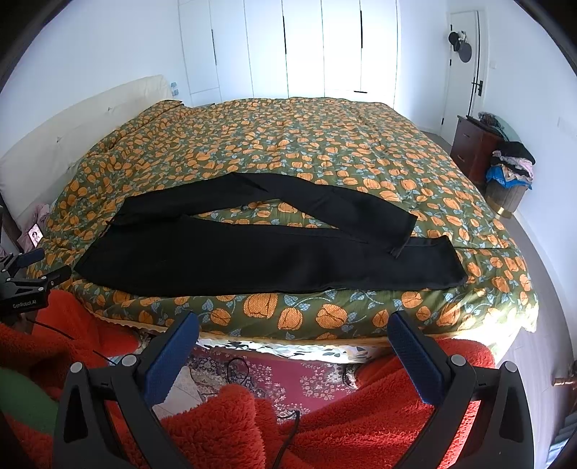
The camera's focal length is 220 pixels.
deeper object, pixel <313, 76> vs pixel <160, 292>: pixel <313, 76>
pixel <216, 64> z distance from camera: 1.77m
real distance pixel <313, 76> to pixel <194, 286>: 2.48m
